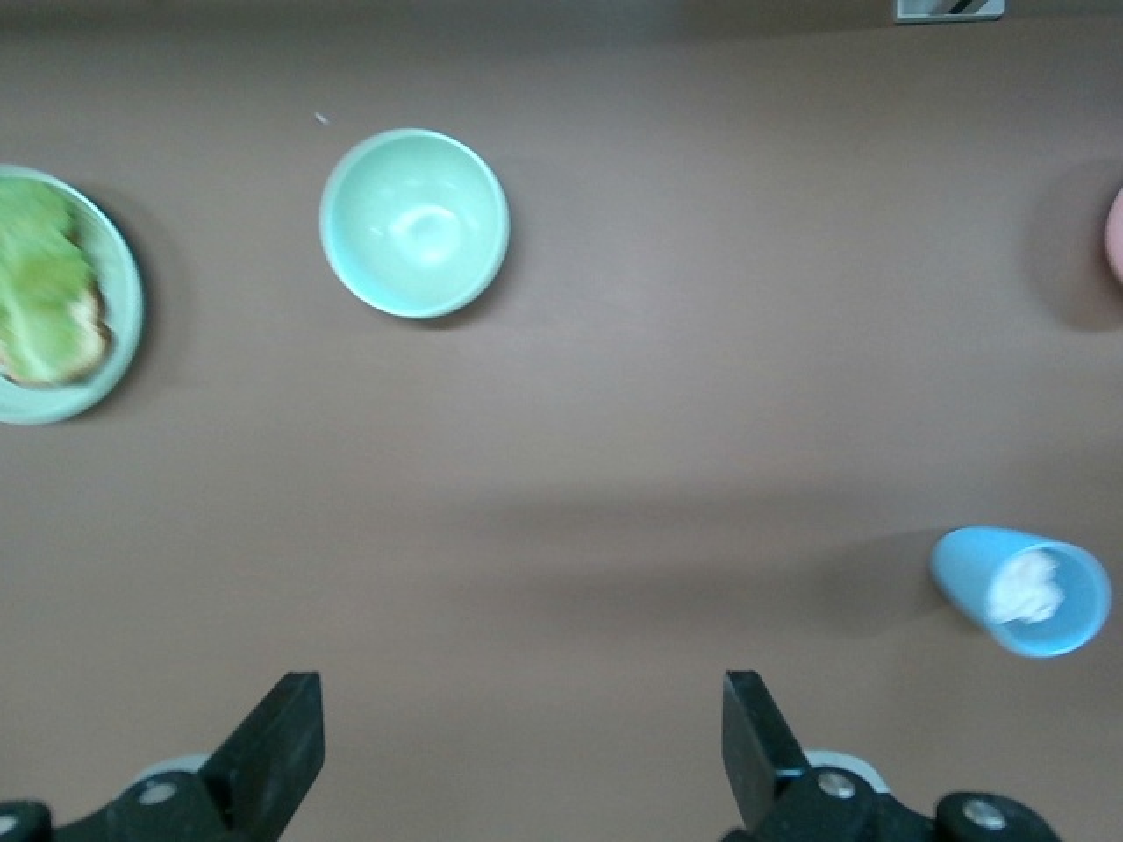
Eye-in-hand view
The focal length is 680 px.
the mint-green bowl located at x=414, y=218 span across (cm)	14.0
